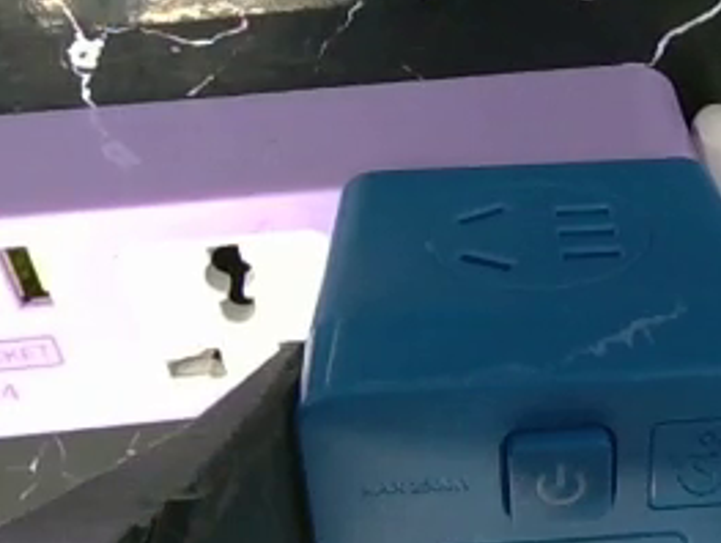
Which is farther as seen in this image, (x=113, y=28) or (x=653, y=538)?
(x=113, y=28)

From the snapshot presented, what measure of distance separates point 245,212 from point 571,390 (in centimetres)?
7.4

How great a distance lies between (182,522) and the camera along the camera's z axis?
0.09 metres

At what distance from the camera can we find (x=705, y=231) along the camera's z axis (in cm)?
13.6

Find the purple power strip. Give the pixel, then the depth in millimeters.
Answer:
(37, 278), 190 millimeters

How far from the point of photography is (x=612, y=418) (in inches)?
4.60

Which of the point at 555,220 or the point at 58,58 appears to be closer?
the point at 555,220

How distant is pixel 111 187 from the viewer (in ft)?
0.58

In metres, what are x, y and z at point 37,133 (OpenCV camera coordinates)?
(-0.053, -0.023, 0.192)

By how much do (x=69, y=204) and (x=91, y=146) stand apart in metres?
0.01

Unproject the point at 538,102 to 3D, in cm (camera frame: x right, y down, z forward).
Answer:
(3.0, -2.9, 18.2)

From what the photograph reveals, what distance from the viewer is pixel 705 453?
118 mm

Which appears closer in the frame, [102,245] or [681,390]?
[681,390]

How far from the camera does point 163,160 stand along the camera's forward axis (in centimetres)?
18.1

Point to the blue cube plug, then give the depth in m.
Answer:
(544, 374), 0.117 m

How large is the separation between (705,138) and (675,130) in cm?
1.2

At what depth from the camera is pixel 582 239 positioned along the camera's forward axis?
137 millimetres

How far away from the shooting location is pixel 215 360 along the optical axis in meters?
0.20
